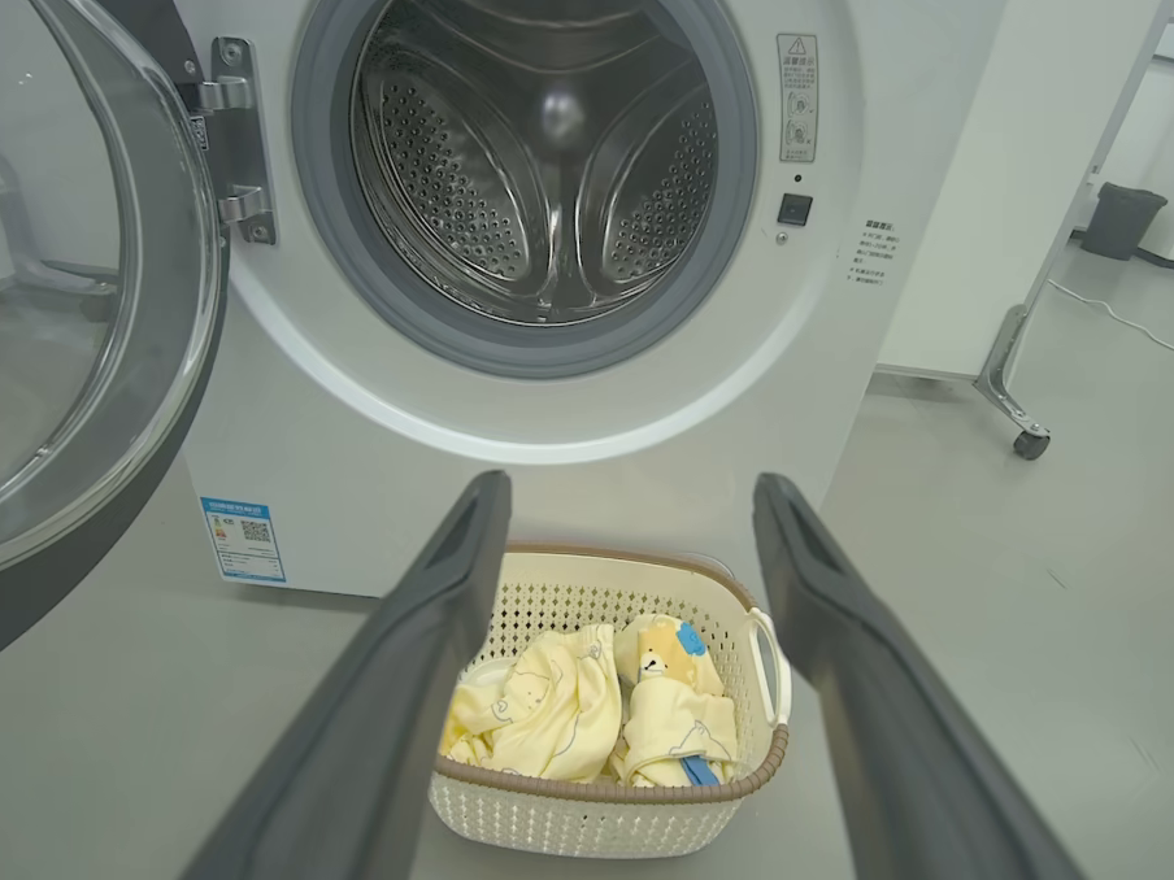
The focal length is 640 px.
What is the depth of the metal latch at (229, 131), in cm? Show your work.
Real size ≈ 13.7 cm
Endpoints: (216, 37), (244, 239)
Size in pixels = √((244 − 216)² + (239 − 37)²) = 204 px
Depth = focal length × real size ÷ size in pixels = 640 × 13.7 ÷ 204 = 43.0 cm
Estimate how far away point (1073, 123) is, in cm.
106.1
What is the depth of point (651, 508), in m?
0.595
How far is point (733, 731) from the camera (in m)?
0.540
